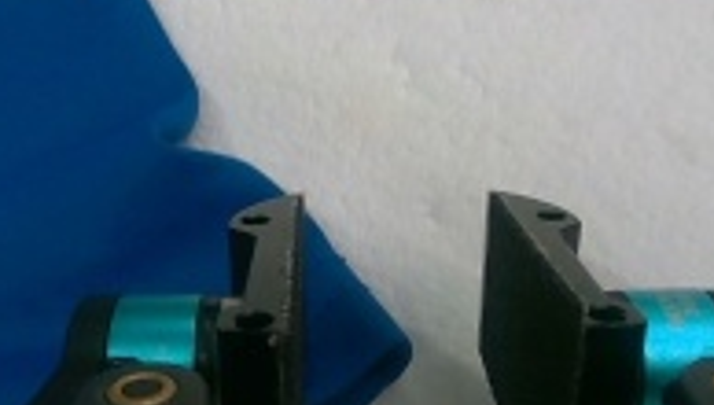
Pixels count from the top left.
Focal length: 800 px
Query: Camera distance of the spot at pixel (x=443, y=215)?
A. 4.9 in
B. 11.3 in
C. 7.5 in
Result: A
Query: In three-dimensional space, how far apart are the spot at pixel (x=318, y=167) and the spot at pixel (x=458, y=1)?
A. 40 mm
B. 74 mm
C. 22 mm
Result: A
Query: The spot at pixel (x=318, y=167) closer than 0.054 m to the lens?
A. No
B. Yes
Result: A
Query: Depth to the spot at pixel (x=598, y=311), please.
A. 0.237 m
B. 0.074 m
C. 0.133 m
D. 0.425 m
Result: B
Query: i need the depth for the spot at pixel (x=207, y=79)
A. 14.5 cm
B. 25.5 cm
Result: A
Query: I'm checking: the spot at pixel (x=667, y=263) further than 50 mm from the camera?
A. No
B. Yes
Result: B
